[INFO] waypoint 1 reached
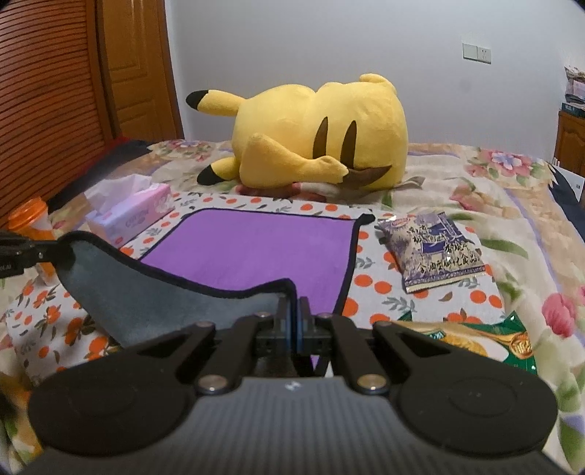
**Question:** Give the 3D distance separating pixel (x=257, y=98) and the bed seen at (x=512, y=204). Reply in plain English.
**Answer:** The distance separating pixel (x=257, y=98) and the bed seen at (x=512, y=204) is roughly 61.0 cm.

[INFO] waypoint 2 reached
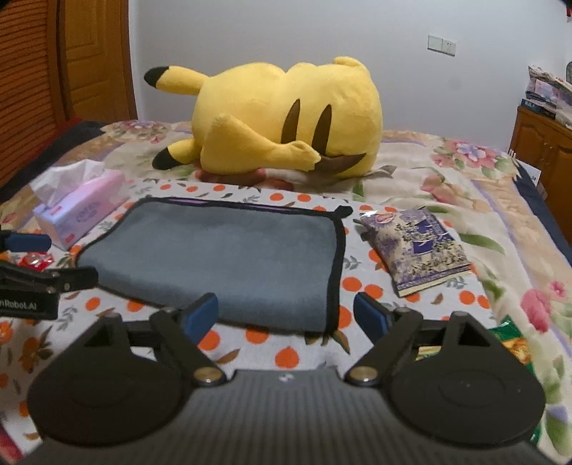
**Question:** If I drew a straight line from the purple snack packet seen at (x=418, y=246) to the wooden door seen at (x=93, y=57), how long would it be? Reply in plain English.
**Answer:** The Euclidean distance from the purple snack packet seen at (x=418, y=246) to the wooden door seen at (x=93, y=57) measures 186.1 cm.

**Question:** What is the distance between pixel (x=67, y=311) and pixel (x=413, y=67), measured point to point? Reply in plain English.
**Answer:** The direct distance between pixel (x=67, y=311) and pixel (x=413, y=67) works out to 163.6 cm.

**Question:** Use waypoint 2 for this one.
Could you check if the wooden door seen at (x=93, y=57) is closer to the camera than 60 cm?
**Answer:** no

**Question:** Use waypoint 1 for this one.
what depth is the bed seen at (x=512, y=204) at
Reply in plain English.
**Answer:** From where the picture was taken, the bed seen at (x=512, y=204) is about 44.7 cm away.

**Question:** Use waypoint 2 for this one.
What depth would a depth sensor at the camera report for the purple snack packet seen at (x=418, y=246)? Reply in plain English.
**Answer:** Along the camera's viewing axis, the purple snack packet seen at (x=418, y=246) is 27.0 cm out.

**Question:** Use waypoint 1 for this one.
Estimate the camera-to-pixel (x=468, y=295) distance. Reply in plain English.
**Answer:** Looking through the camera, pixel (x=468, y=295) is about 25.7 cm away.

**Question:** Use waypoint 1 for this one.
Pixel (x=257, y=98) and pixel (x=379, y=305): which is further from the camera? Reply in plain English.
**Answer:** Of pixel (x=257, y=98) and pixel (x=379, y=305), the camera is farther from pixel (x=257, y=98).

